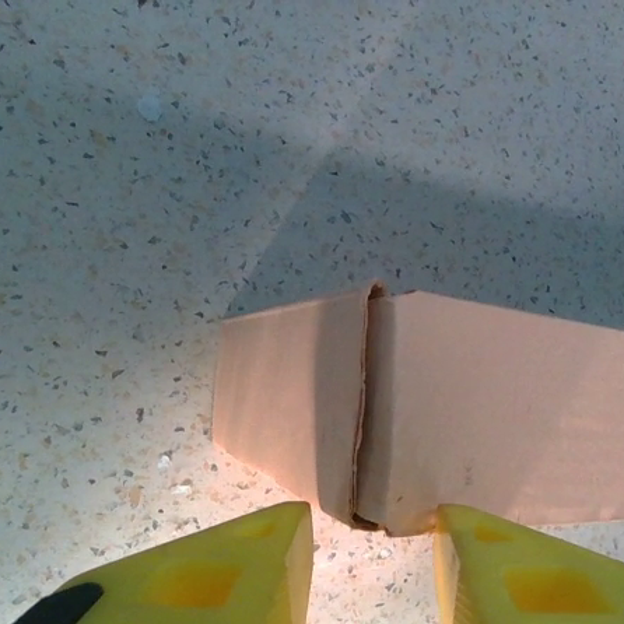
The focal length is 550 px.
the box near (547, 420) depth along approach from the jaw tips - 3 centimetres.
L/R of the box near (547, 420) w.r.t. gripper - Right.
